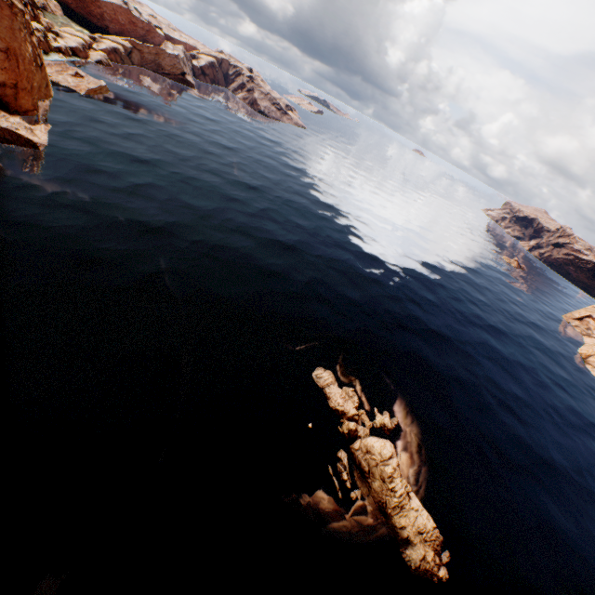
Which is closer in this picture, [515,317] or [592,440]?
[592,440]

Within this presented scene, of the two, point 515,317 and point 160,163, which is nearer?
point 160,163

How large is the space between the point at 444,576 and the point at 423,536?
2.86m

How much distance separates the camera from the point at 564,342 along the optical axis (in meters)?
68.4

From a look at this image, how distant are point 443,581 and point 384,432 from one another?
10.6m

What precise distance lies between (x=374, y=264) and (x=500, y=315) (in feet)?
105

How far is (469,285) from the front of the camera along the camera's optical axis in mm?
70250

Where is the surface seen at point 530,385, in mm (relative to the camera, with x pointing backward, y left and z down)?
(-47188, -36939, 13935)

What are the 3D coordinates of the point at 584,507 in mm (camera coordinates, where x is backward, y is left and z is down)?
(-32312, -31151, 22770)

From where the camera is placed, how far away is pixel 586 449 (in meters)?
40.5

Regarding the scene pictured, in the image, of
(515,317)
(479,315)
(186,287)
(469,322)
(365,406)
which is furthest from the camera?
(515,317)

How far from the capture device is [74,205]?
113ft

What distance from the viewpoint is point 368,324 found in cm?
4106

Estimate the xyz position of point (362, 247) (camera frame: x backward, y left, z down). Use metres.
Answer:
(-60.38, -13.11, -10.09)

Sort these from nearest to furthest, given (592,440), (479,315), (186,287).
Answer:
(186,287) < (592,440) < (479,315)

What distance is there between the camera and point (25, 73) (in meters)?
42.4

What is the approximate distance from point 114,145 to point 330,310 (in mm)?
44797

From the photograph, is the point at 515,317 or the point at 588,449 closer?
the point at 588,449

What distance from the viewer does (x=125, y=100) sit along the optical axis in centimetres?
6712

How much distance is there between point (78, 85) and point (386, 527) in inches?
3447

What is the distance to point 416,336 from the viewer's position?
44.1m

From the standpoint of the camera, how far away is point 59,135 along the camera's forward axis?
4441cm

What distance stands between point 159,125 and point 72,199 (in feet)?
129
